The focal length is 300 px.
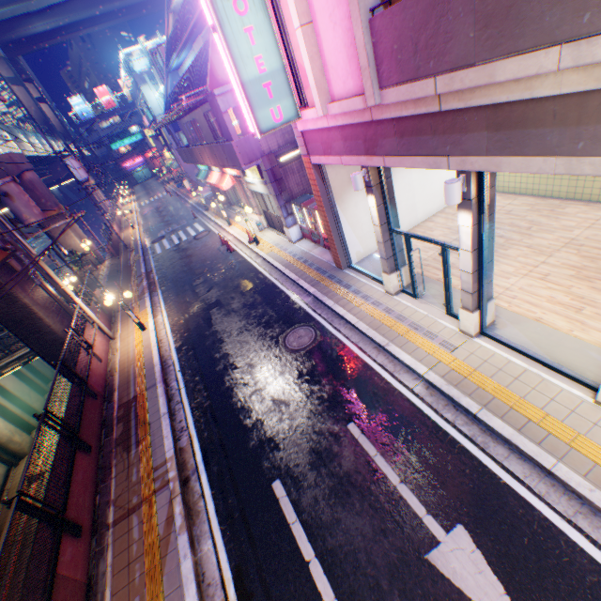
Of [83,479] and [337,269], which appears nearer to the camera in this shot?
[83,479]

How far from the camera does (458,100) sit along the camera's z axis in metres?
4.73

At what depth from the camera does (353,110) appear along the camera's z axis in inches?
263

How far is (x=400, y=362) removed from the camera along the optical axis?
804 centimetres

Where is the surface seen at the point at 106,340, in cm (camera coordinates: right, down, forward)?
(-888, 183, 1377)

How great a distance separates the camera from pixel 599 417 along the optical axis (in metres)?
5.46

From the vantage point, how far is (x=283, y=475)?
677 cm

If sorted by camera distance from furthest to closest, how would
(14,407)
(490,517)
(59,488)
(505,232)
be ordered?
(14,407) → (505,232) → (59,488) → (490,517)

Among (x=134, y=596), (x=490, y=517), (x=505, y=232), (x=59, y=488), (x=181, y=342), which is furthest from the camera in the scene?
(x=181, y=342)

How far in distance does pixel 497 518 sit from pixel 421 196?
442 inches

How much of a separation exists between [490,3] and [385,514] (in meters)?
7.90

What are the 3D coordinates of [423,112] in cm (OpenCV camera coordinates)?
(219, -336, 536)

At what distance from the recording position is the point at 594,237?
903 cm

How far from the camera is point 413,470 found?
5980mm

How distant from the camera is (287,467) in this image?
6883 millimetres

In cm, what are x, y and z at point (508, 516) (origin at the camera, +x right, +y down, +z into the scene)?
(346, 359, 500)

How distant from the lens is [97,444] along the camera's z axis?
888 centimetres

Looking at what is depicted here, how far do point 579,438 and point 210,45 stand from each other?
1579 centimetres

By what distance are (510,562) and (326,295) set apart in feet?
26.9

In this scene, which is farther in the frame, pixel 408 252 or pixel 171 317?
pixel 171 317

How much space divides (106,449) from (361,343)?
815 centimetres

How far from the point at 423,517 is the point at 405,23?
8.27 metres

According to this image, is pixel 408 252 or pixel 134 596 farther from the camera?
pixel 408 252
